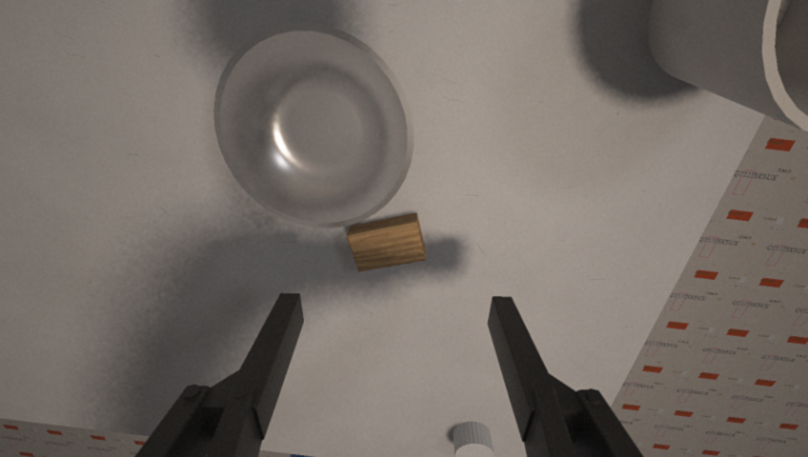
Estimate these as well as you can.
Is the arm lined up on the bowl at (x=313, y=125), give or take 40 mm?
no
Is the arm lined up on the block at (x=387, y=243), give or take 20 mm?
yes
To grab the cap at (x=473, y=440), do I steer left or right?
right
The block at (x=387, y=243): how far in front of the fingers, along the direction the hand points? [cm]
4.7
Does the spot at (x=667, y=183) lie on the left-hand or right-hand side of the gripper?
right
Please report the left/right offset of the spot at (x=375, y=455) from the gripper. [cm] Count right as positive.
-2.0
